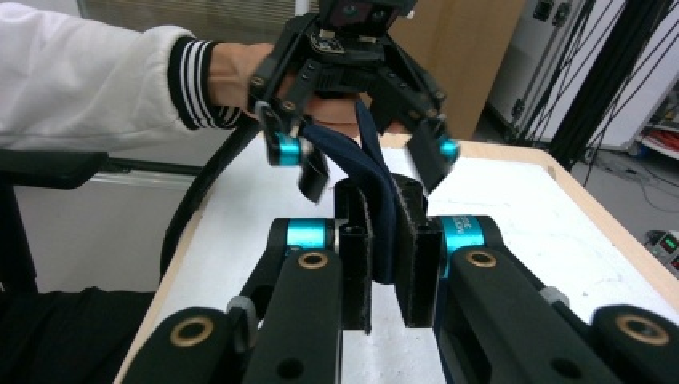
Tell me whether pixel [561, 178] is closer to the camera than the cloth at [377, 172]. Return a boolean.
False
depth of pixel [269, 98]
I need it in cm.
I'd say 18.4 cm.
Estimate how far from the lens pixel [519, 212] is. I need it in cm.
The depth is 47.2 cm.
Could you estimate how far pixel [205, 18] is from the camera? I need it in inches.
Its depth is about 84.7 in.
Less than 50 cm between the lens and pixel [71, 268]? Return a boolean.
False
